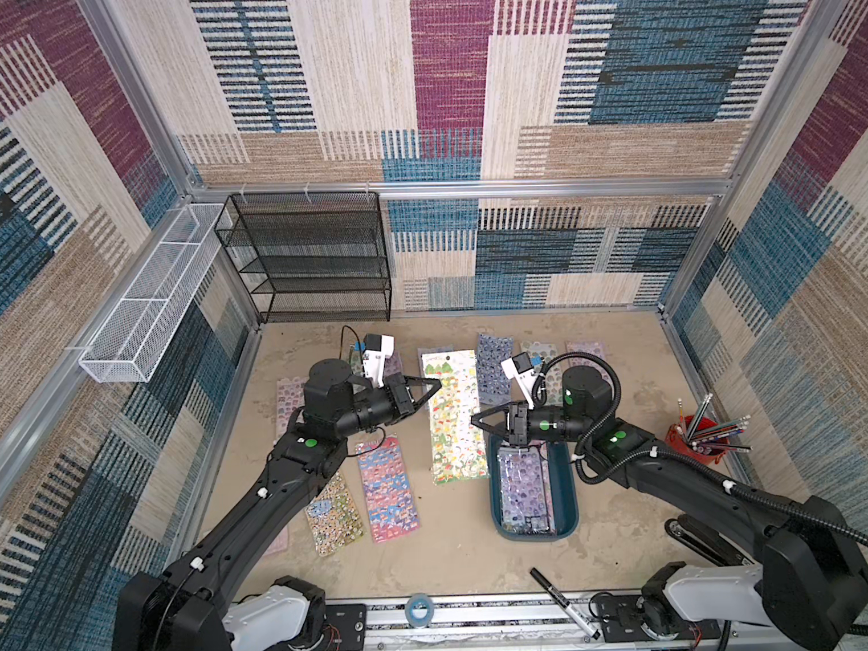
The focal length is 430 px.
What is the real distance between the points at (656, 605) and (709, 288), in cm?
77.5
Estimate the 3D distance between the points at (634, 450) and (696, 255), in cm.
75.2
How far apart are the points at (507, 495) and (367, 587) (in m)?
0.32
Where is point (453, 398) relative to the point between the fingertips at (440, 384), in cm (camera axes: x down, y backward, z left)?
2.5, -1.4, -2.2
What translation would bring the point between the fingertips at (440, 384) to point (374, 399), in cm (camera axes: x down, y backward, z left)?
1.8, 7.6, 9.9
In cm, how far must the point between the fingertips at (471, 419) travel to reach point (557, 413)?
14.7
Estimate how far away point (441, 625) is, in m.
0.76
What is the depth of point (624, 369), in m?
1.11
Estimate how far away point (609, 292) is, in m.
1.24
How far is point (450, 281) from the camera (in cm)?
119.5
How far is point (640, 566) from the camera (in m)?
0.81
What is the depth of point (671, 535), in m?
0.84
